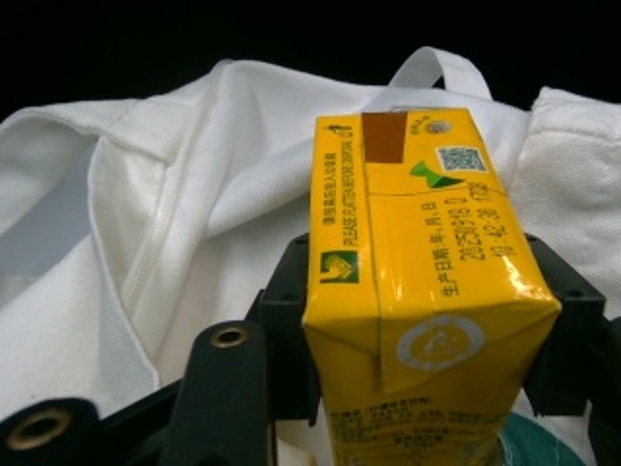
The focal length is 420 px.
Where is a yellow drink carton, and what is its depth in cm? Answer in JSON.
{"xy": [431, 311], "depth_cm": 5.8}
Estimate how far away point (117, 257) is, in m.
0.127
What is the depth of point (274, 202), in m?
0.141
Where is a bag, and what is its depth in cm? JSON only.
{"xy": [138, 195], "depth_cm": 13.6}
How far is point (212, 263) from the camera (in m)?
0.147
